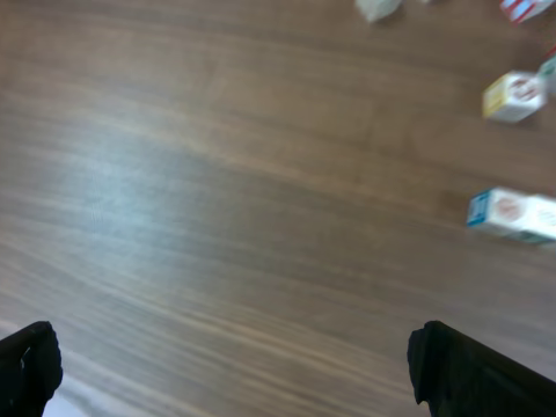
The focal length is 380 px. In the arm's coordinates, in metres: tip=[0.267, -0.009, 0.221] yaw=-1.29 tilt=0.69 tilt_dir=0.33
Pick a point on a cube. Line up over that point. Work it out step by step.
Cube: pixel (516, 93)
Where the gripper would land: (249, 312)
Error right in the picture ≈ 0.231 m
Error up in the picture ≈ 0.186 m
Picture right, in the arm's axes = (cos(yaw), sin(yaw)) = (cos(-1.29), sin(-1.29)) = (0.277, -0.961)
Picture up, in the arm's axes = (-sin(yaw), cos(yaw)) = (0.961, 0.277)
Move = error right * picture right + error up * picture up = 0.231 * (0.277, -0.961) + 0.186 * (0.961, 0.277) = (0.243, -0.170) m
Goal = tip + move = (0.267, -0.009) + (0.243, -0.170) = (0.510, -0.179) m
Length of the move = sqrt(0.243^2 + (-0.170)^2) = 0.297 m
Already lined up (within 0.02 m)? 0.297 >= 0.02, so no
